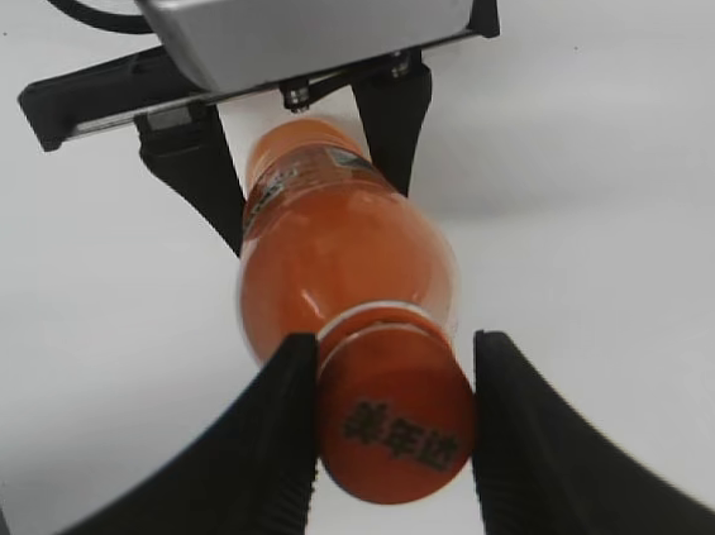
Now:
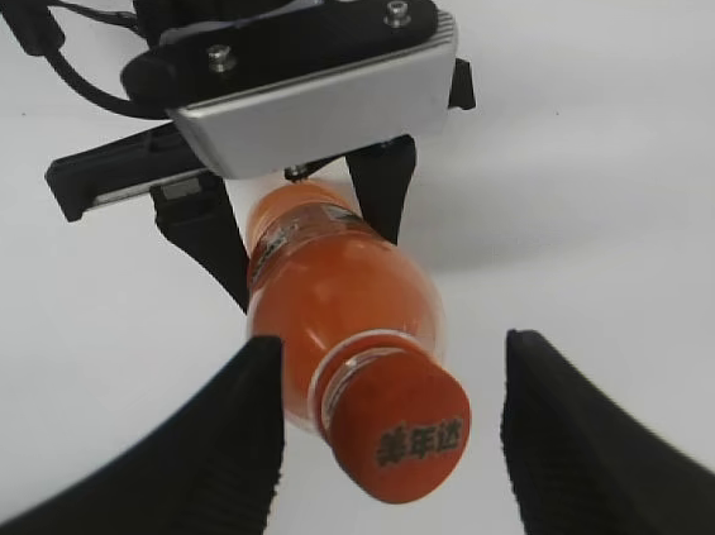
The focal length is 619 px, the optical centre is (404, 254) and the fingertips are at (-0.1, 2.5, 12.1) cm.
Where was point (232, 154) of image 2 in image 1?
[214, 59]
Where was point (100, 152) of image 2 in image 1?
[79, 75]
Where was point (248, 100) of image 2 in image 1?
out of view
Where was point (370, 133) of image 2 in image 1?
[377, 43]
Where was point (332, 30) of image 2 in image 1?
out of view
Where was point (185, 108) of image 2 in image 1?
out of view
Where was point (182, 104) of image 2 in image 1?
out of view
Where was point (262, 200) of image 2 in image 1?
[262, 139]
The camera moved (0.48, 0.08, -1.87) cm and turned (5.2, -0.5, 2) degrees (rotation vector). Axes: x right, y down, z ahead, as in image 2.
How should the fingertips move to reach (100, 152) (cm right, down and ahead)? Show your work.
Same point in image 1: (79, 75)
Lens distortion: small, but the point shifts too little to triangulate reliably
Depth ≈ 22.5 cm
Right of the camera ≈ -10.9 cm
Down from the camera ≈ -3.7 cm
From the fingertips = (right, down, depth) − fingertips = (-10.9, -3.7, 22.5) − (-0.1, 2.5, 12.1) = (-10.8, -6.2, 10.4) cm
If I closed now, would that point be between the fingertips? no
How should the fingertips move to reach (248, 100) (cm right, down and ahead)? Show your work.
Same point in image 1: out of view, so can't triangulate
Depth ≈ 13.7 cm
Right of the camera = (x − centre x) × depth / focal length = (248 − 404) × 13.7 / 619 = -3.5 cm
Down from the camera = (y − centre y) × depth / focal length = (100 − 254) × 13.7 / 619 = -3.4 cm
From the fingertips = (right, down, depth) − fingertips = (-3.5, -3.4, 13.7) − (-0.1, 2.5, 12.1) = (-3.4, -5.9, 1.6) cm
If I closed now, would that point be between the fingertips? no
